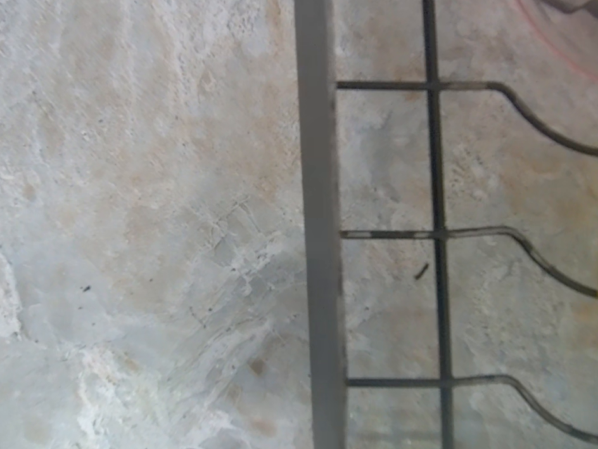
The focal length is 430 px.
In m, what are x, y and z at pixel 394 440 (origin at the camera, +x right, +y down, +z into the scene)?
(0.029, 0.063, 0.133)

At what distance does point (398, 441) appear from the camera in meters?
0.13

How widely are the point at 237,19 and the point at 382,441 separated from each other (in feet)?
0.43

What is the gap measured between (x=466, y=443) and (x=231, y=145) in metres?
0.11

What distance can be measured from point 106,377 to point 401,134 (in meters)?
0.12

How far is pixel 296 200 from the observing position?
133 millimetres

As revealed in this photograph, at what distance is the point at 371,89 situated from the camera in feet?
0.44

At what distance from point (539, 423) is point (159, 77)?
0.16 metres

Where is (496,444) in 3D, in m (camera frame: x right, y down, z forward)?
(0.061, 0.064, 0.135)

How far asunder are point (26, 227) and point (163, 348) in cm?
5.5

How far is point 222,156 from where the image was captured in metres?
0.13

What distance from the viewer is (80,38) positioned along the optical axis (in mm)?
130

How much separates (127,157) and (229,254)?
0.139ft

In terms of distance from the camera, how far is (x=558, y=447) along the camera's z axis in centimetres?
13.7

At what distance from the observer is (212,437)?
130 mm

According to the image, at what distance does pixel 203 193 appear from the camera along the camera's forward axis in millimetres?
131

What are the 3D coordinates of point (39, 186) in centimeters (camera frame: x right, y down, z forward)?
(-8.1, -1.1, 12.8)

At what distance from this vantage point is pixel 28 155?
128 mm
